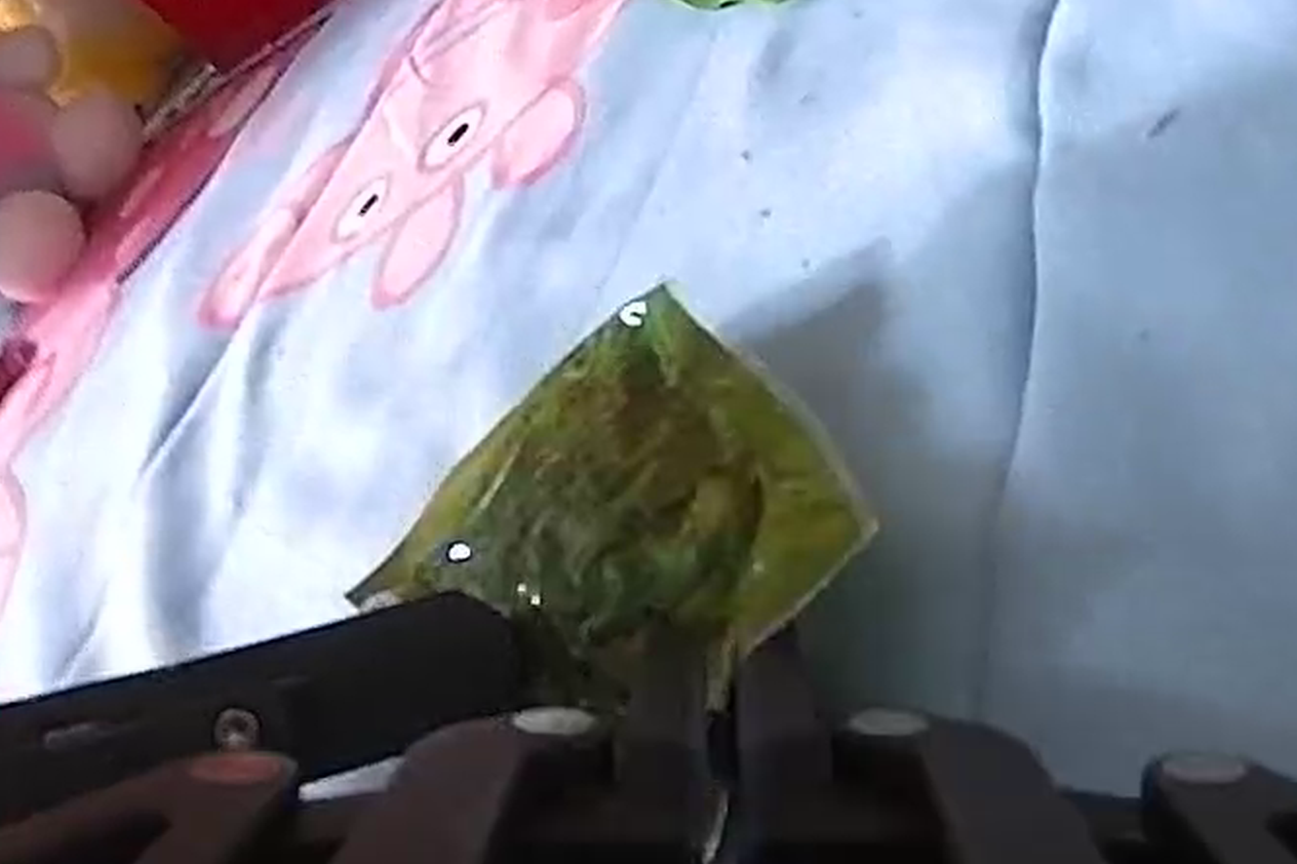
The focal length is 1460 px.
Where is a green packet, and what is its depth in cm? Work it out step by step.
Position in the image: (642, 515)
Edges: (529, 646), (775, 384)
Span in the image = sqrt((775 - 529)^2 + (646 - 384)^2) = 359 px
Actual span ≈ 4.1 cm
Distance from the camera = focal length * actual span / span in the image = 1460 * 4.1 / 359 = 16.7 cm
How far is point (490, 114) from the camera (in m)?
0.336
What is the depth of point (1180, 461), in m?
0.144
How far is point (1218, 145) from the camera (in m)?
0.166
